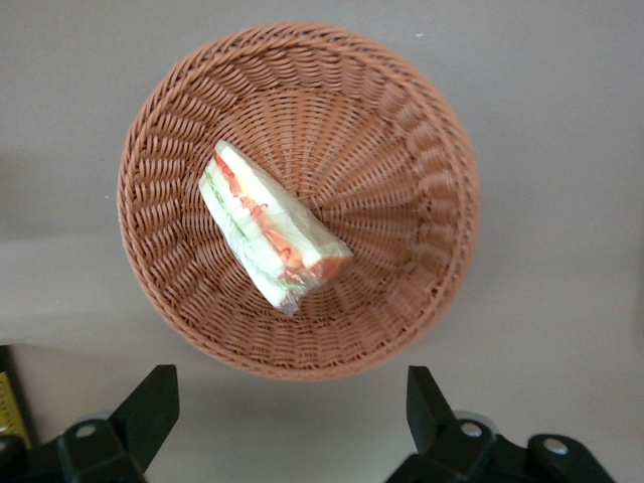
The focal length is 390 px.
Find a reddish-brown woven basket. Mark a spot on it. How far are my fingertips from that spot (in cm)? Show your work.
Where the fingertips would meet: at (295, 371), depth ~ 16.3 cm
Reddish-brown woven basket: at (336, 116), depth ~ 33.3 cm
Ahead = object depth - fingertip depth = 33.3 - 16.3 = 17.0 cm
Right of the fingertips ~ 2.2 cm
Down from the fingertips ~ -16.4 cm
Total distance = sqrt(ahead**2 + right**2 + down**2) = sqrt(17.0**2 + 2.2**2 + (-16.4)**2) = 23.7 cm
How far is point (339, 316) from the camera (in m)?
0.384
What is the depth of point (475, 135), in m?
0.346
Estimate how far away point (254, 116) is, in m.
0.336
